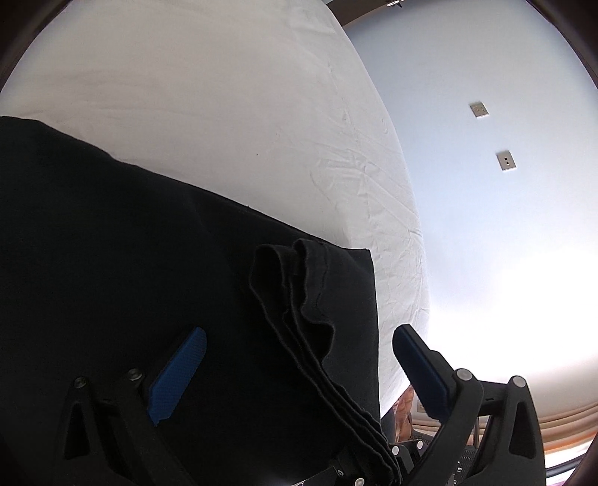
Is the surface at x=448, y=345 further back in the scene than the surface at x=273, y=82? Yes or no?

yes

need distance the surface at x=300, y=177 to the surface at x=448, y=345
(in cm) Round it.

approx. 107 cm

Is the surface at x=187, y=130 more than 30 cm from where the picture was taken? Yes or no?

no

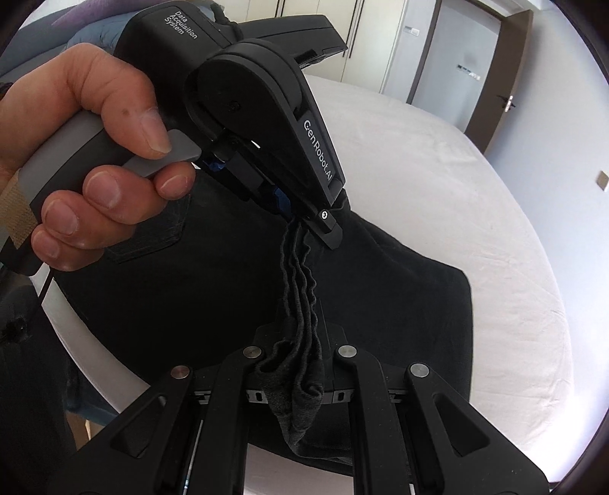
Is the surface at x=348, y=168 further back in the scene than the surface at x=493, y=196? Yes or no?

no

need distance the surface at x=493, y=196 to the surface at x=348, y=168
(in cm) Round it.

approx. 48 cm

